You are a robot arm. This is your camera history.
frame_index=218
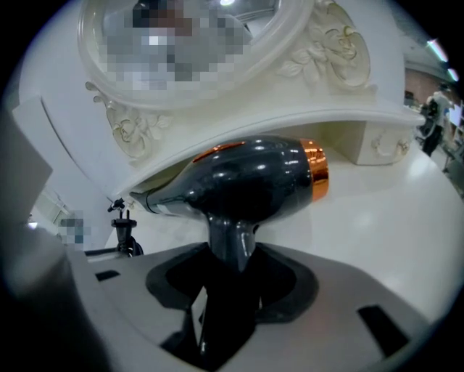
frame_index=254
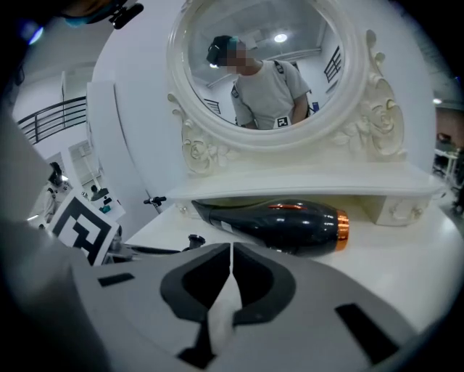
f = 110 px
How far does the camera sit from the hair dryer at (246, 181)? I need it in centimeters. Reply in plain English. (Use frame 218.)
The depth of the hair dryer at (246, 181) is 7.6 centimetres.
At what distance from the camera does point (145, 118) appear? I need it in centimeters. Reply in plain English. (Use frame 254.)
Point (145, 118) has a depth from the camera of 42.9 centimetres.
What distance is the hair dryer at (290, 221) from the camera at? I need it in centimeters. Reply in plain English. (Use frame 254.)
Measured from the camera, the hair dryer at (290, 221) is 13.5 centimetres away.
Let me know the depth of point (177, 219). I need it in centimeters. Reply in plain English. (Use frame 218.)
Point (177, 219) appears at a camera distance of 18.8 centimetres.
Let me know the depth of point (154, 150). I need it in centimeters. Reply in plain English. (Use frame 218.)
Relative to the camera, point (154, 150) sits at a depth of 25.3 centimetres.
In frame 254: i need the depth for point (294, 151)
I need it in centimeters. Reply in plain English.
Point (294, 151) has a depth from the camera of 22.6 centimetres.
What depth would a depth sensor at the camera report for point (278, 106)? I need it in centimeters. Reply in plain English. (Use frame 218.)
Relative to the camera, point (278, 106) sits at a depth of 16.5 centimetres.
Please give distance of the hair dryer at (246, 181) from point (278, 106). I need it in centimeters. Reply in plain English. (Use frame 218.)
The straight-line distance between the hair dryer at (246, 181) and point (278, 106) is 18.4 centimetres.
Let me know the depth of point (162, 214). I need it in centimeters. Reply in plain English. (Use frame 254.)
From the lens, point (162, 214) is about 43.2 centimetres away.
